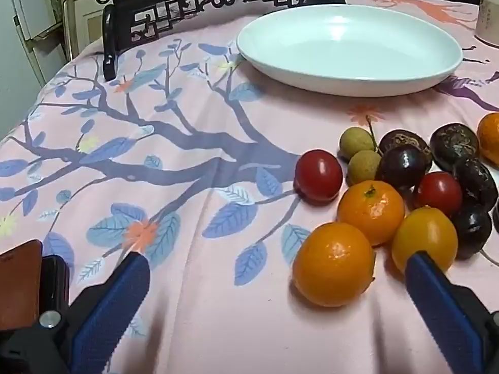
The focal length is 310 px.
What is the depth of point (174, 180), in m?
0.215
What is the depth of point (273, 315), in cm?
14.4
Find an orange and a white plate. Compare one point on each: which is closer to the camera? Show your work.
Orange: pixel (334, 262), depth ≈ 12.8 cm
White plate: pixel (325, 48), depth ≈ 35.8 cm
Compare the depths: 12.8 < 35.8
Closer: orange
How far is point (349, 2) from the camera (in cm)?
53.1
